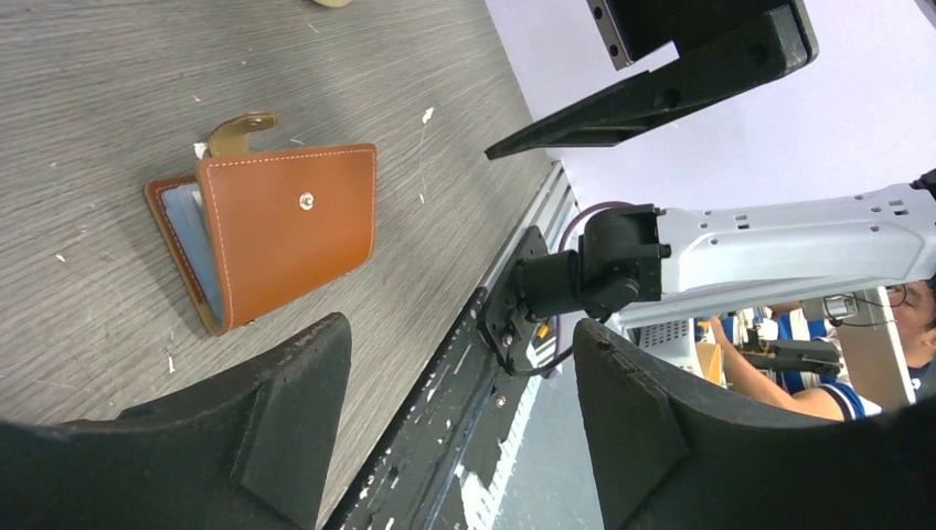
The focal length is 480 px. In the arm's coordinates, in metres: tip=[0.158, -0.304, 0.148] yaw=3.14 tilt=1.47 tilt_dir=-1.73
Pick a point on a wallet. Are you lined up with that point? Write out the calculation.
Wallet: pixel (264, 220)
Where the gripper would land if it went straight down: (216, 388)
Error right in the picture ≈ -0.018 m (as if seen from straight overhead; perspective puts the point's pixel right of the landing spot)
Error up in the picture ≈ 0.067 m
Picture right, in the arm's axes = (cos(yaw), sin(yaw)) = (cos(3.14), sin(3.14)) = (-1.000, 0.002)
Picture up, in the arm's axes = (-sin(yaw), cos(yaw)) = (-0.002, -1.000)
Move = error right × picture right + error up × picture up = -0.018 × (-1.000, 0.002) + 0.067 × (-0.002, -1.000) = (0.018, -0.067) m
Goal = tip + move = (0.158, -0.304) + (0.018, -0.067) = (0.176, -0.371) m
Length of the move = √(0.018² + (-0.067)²) = 0.069 m
Lined up (within 0.02 m)? 0.069 ≥ 0.02, so no
